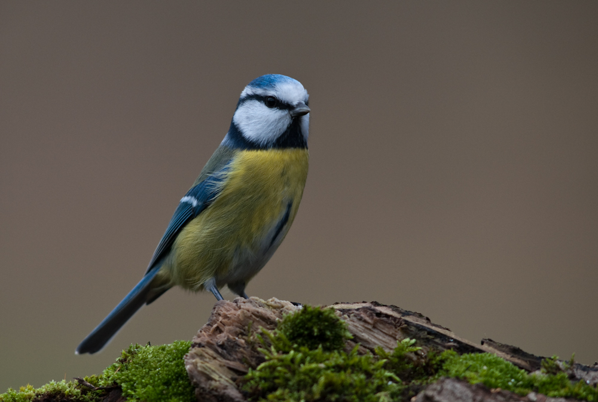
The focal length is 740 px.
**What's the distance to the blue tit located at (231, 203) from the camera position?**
22.2 cm, roughly.

